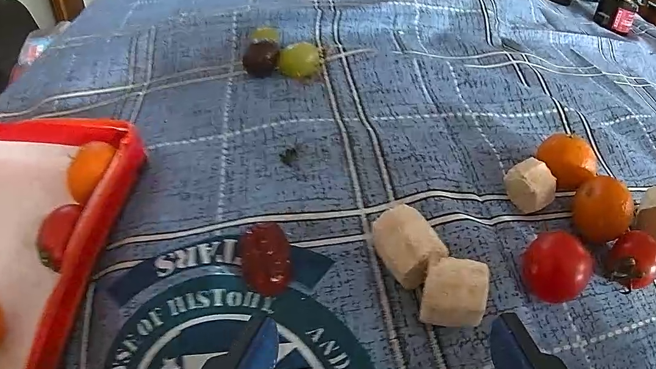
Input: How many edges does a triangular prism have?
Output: A triangular prism has nine edges.
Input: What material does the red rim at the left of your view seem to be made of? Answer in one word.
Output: Plastic
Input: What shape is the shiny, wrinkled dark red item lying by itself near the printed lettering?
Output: It is an elongated oval.
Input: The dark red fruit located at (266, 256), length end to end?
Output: around 3.0 cm
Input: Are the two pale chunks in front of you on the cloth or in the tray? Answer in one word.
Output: Cloth
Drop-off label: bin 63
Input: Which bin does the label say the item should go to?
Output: Bin 63
